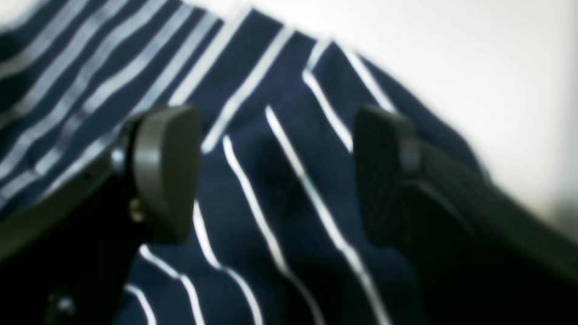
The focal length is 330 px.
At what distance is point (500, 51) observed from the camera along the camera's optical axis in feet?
0.571

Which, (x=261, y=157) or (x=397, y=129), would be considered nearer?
(x=397, y=129)

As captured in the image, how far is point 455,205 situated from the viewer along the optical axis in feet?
0.223

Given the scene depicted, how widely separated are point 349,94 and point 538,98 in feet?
0.299

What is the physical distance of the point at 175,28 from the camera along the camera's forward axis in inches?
7.92

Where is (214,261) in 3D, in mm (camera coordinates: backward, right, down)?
(-169, -38, 50)

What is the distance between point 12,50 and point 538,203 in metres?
0.320

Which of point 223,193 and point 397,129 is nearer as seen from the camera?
point 397,129

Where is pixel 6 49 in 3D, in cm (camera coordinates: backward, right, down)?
(-20.9, -19.0, -7.5)

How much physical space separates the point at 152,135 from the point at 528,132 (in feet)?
0.561

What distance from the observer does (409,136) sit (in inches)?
3.20

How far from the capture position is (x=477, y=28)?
178mm

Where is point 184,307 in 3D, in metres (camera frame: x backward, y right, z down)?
(-0.169, -0.053, 0.073)

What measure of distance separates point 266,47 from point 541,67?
0.143 meters

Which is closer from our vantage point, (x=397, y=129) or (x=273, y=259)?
(x=397, y=129)

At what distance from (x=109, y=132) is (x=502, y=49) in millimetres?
222

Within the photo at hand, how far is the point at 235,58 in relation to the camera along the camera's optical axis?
192mm

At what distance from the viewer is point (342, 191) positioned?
0.548 ft

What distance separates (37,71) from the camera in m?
0.208

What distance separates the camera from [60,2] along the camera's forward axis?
217 millimetres

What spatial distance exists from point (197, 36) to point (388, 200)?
6.45 inches
